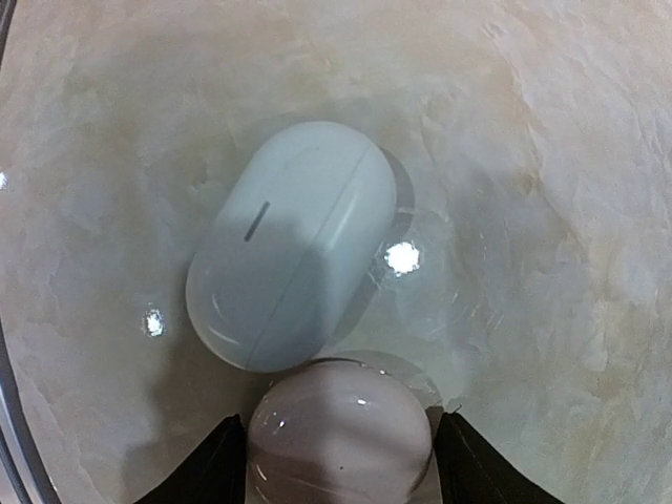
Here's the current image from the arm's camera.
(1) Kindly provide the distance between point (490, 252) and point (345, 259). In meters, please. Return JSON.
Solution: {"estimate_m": 0.050}
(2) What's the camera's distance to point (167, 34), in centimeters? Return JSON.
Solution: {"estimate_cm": 10.9}
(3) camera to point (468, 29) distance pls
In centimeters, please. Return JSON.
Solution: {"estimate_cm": 11.2}
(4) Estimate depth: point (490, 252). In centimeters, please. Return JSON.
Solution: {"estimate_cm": 10.3}
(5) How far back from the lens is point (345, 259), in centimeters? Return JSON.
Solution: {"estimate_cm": 8.1}
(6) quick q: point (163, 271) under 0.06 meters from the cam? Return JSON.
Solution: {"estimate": false}
